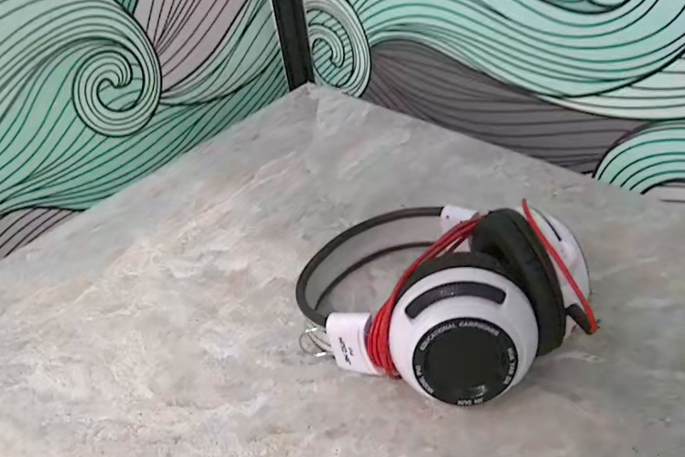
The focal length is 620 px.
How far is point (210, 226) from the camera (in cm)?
65.0
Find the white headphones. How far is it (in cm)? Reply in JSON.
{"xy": [480, 307], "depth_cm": 38.5}
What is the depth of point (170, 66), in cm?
77.7
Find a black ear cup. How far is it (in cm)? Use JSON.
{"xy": [504, 239], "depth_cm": 42.3}
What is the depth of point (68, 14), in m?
0.672
